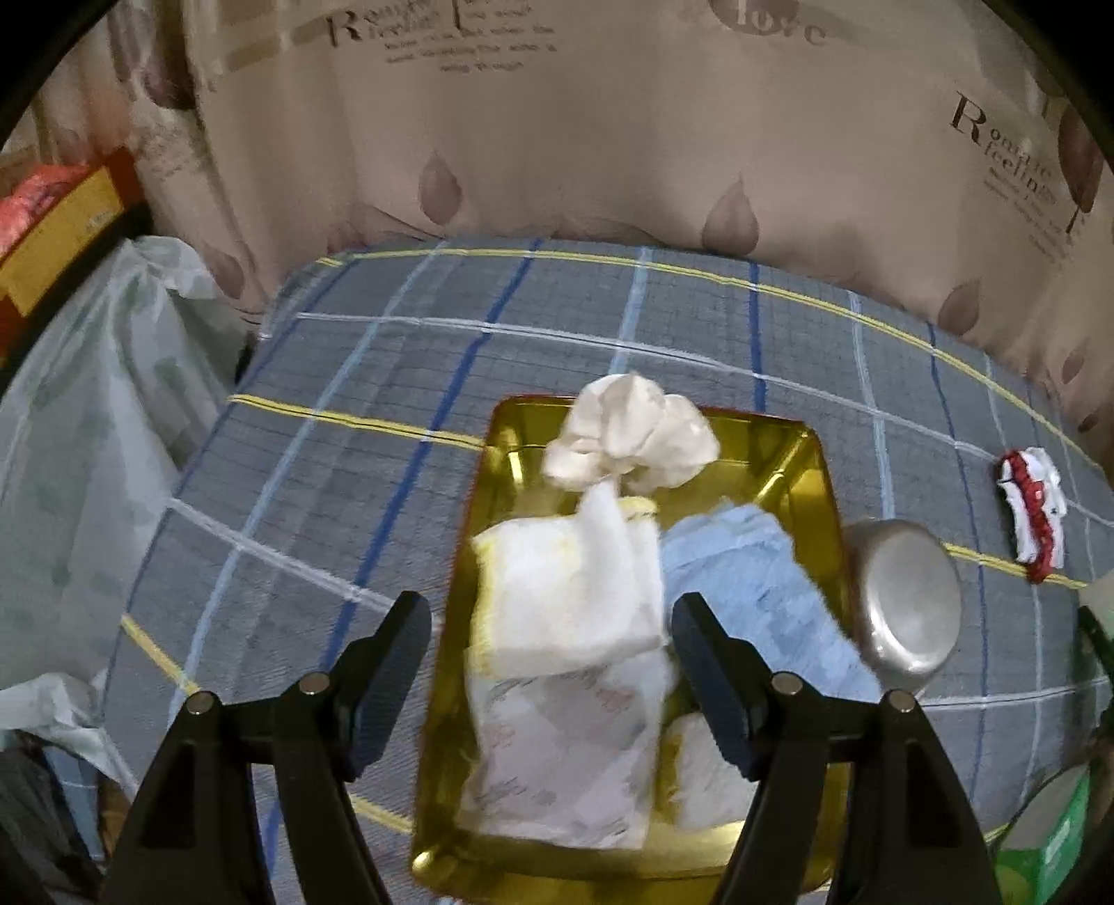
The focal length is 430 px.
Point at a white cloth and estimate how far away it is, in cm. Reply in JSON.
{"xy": [624, 425], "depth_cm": 17.0}
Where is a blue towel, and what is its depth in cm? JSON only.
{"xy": [732, 554], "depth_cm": 15.5}
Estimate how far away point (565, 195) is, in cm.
33.4
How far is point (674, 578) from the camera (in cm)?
15.0
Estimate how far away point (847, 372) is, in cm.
28.3
